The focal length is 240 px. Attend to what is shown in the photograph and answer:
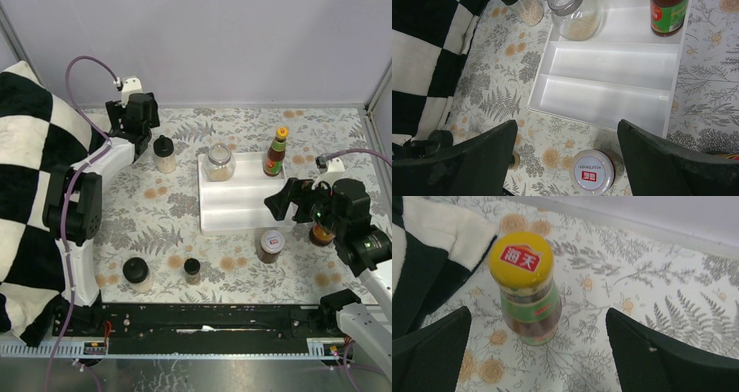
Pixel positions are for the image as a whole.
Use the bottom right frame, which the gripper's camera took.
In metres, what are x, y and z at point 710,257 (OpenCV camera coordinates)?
(0.197, -0.050, 0.341)

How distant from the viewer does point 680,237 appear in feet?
1.148

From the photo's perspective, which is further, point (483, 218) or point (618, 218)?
point (618, 218)

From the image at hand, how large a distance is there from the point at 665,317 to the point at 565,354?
13.3cm

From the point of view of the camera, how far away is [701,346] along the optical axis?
0.302 metres

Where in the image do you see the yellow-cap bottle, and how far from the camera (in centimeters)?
(525,285), 11.4 centimeters

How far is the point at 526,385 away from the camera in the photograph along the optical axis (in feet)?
0.897

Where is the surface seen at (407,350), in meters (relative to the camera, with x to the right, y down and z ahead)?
(-0.055, 0.020, 0.078)

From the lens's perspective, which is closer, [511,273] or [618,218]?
[511,273]

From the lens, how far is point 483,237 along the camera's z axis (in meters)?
0.306

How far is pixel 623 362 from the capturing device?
4.92 inches

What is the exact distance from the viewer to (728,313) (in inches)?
12.52

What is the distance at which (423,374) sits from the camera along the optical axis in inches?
3.37

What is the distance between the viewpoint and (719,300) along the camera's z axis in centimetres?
32.3

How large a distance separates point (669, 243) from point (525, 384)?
0.881ft

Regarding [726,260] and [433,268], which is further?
[726,260]

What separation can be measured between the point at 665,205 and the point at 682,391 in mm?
301

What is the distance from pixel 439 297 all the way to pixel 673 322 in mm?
294
